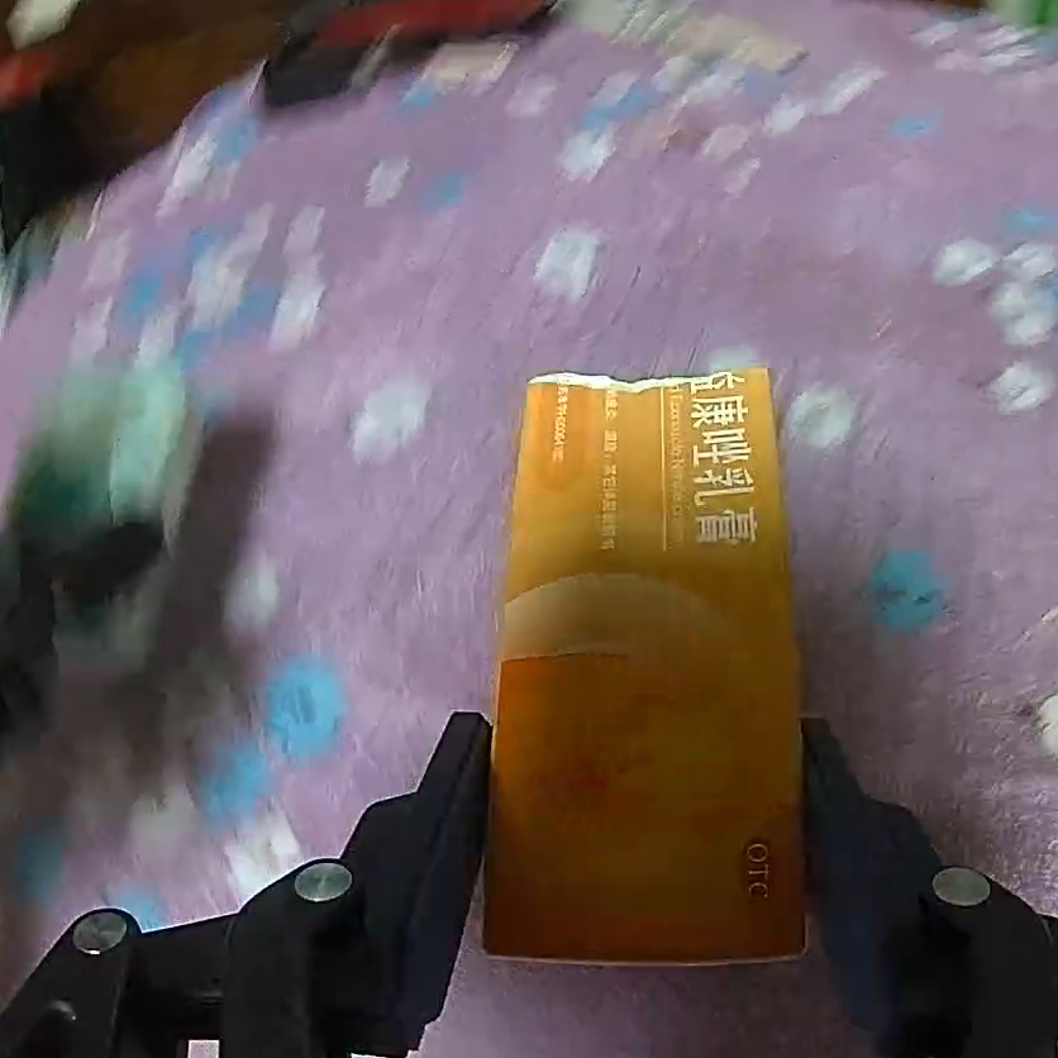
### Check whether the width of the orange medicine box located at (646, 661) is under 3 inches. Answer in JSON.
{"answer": true}

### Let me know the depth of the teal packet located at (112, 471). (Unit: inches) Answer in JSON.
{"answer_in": 6.3}

